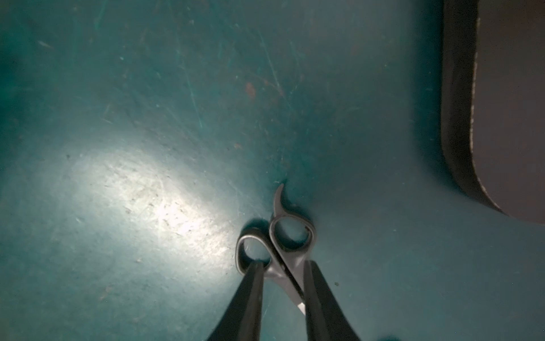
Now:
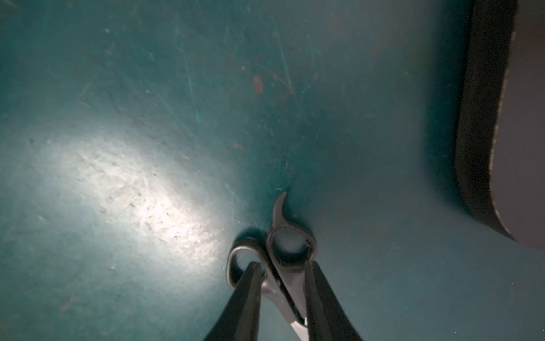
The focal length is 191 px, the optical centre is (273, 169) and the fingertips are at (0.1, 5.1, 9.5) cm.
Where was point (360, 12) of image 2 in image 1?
[337, 16]
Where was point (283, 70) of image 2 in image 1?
[272, 75]
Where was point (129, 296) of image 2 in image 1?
[154, 286]
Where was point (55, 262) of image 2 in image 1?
[92, 258]
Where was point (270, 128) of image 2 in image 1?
[265, 127]
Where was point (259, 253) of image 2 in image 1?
[264, 241]
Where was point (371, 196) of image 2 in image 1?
[364, 182]
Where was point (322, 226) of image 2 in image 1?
[319, 213]
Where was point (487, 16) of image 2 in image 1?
[455, 7]
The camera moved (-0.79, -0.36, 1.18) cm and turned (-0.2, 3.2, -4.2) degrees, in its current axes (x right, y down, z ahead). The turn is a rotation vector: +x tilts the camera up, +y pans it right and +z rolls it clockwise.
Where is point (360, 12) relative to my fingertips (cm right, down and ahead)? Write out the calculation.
Match in image 1: (337, 16)
Lens distortion: small
Without the rotation = (337, 16) rotated by (0.2, -3.2, 4.2) degrees = (336, 22)
Shift in x = 336 - 360 = -24 px
Pixels from centre = 336 - 273 = 63 px
Depth = (focal length * move right - pixels from centre * move ahead) / shift = (191 * (-0.79) - 63 * 1.18) / (-24) = (-150.89 - 74.34) / (-24) = -225.23 / (-24) = 9.4 cm
Right of the camera ~ 4.3 cm
Down from the camera ~ -7.2 cm
Offset = (right, down, depth) - fingertips = (4.3, -7.2, 9.4) - (0.1, 5.1, 9.5) = (4.2, -12.3, -0.1) cm
Between the fingers? no
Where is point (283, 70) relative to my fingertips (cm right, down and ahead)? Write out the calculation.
Match in image 1: (272, 75)
Lens distortion: small
Without the rotation = (272, 75) rotated by (0.2, -3.2, 4.2) degrees = (268, 74)
Shift in x = 268 - 283 = -15 px
Pixels from centre = 268 - 273 = -5 px
Depth = (focal length * move right - pixels from centre * move ahead) / shift = (191 * (-0.79) - (-5) * 1.18) / (-15) = (-150.89 - (-5.9)) / (-15) = -144.99 / (-15) = 9.7 cm
Right of the camera ~ 0.5 cm
Down from the camera ~ -4.7 cm
Offset = (right, down, depth) - fingertips = (0.5, -4.7, 9.7) - (0.1, 5.1, 9.5) = (0.4, -9.8, 0.2) cm
Between the fingers? no
